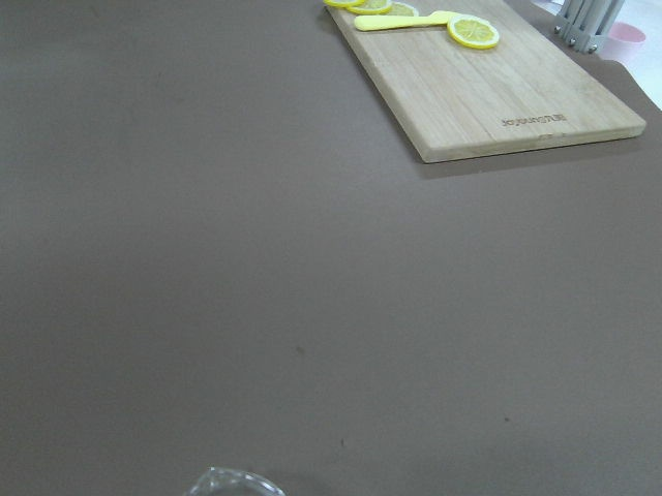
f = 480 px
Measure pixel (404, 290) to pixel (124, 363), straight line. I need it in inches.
Approximately 7.1 inches.
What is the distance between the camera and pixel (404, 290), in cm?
About 32.8 centimetres from the camera.
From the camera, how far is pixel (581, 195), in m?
It's about 0.413 metres away.
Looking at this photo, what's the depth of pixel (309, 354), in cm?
That's 28.9 centimetres.
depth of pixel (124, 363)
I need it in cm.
I'd estimate 27.5 centimetres.
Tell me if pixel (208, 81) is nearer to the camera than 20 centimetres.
no
